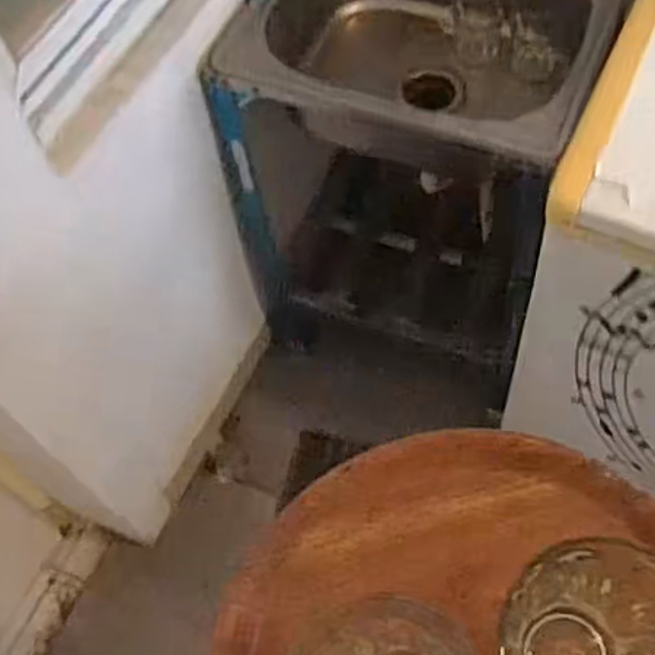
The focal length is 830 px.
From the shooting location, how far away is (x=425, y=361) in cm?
167.5

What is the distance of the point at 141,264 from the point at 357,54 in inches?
18.11

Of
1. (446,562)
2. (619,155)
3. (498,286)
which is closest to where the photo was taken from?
(446,562)

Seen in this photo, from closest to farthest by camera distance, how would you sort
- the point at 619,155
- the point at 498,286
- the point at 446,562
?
the point at 446,562
the point at 619,155
the point at 498,286

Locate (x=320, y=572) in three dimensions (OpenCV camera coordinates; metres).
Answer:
(-0.003, 0.144, 0.484)

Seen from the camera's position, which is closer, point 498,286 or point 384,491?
point 384,491

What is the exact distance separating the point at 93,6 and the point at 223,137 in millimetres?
267

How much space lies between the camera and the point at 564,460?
1.580 feet

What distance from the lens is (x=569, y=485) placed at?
1.571 ft

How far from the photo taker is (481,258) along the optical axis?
5.174 feet

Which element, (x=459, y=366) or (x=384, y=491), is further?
(x=459, y=366)

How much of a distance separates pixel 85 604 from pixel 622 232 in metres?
1.20

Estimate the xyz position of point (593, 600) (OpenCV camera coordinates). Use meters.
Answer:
(0.149, 0.153, 0.446)

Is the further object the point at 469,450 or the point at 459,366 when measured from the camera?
the point at 459,366

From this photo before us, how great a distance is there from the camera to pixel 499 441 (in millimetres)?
495

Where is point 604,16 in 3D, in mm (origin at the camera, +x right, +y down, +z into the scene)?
(370, -412, 1076)

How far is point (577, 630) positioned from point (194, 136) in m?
0.92

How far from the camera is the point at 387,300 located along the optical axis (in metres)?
1.66

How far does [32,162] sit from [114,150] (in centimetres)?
12.8

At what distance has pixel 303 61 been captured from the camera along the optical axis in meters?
1.21

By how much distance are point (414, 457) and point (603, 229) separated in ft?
1.49

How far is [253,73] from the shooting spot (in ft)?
3.58

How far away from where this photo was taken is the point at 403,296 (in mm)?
1647
